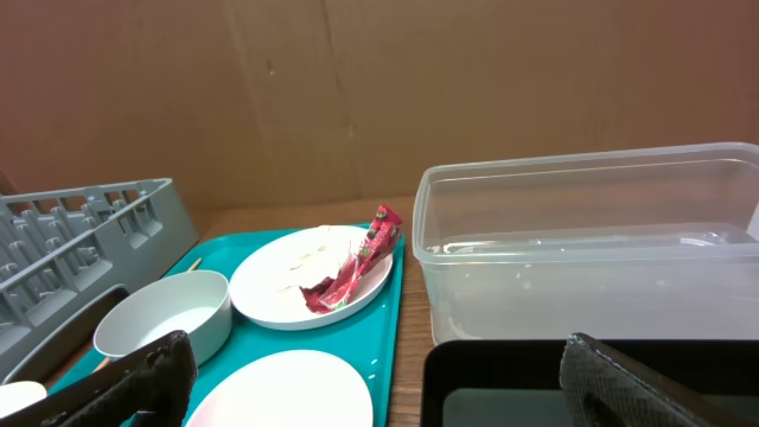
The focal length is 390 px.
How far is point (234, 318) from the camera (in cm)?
41.2
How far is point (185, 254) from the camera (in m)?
0.570
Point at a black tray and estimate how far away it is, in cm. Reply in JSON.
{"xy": [491, 378], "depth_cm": 28.5}
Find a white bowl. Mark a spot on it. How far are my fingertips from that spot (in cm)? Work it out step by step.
Where the fingertips would meet: at (375, 353), depth: about 9.5 cm
White bowl: at (180, 303), depth: about 41.8 cm
Forward = object depth - fingertip depth = 41.8 - 9.5 = 32.3 cm
Right of the fingertips: about -21.3 cm
Down from the fingertips: about 6.5 cm
Distance = sqrt(forward^2 + right^2 + down^2) = sqrt(32.3^2 + (-21.3)^2 + 6.5^2) = 39.2 cm
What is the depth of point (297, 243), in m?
0.509
